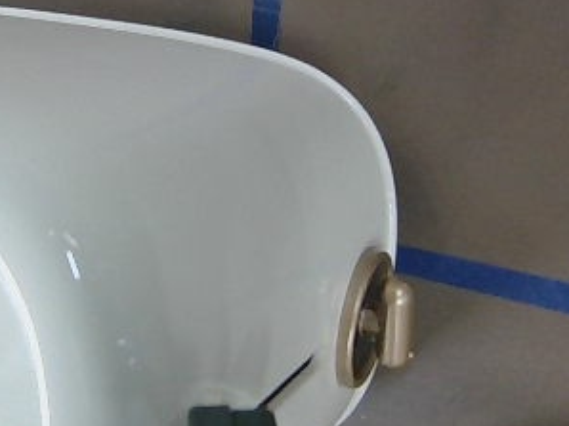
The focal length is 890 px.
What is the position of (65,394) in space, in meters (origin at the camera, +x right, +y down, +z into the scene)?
(-0.037, 0.031, 0.150)

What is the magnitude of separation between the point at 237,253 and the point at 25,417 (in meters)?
0.057

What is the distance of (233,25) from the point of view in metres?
0.297

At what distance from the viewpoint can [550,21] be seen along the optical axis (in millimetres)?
260

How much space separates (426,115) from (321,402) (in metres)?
0.097

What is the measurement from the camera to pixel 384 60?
281 millimetres

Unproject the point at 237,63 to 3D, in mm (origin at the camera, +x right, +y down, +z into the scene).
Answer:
(-13, -42, 250)

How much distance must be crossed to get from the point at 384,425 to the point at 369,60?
0.126m

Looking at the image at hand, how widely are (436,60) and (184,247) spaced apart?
0.132 metres

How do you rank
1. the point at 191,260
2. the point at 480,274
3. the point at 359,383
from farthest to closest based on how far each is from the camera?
the point at 480,274, the point at 359,383, the point at 191,260

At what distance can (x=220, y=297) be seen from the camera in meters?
0.181

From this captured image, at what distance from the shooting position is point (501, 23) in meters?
0.265

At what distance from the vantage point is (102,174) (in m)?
0.165

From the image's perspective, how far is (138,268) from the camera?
0.526ft

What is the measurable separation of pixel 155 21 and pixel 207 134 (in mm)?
124

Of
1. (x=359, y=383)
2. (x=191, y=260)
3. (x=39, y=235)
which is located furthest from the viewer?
(x=359, y=383)

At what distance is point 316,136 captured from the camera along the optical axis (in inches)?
9.35

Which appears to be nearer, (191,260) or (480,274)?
(191,260)

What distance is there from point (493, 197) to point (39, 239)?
16.9 cm

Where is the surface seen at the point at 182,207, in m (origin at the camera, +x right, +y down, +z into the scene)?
(-0.020, -0.001, 0.177)

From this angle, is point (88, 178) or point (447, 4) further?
point (447, 4)

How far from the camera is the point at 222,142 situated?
0.200m

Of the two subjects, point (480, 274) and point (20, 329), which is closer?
point (20, 329)
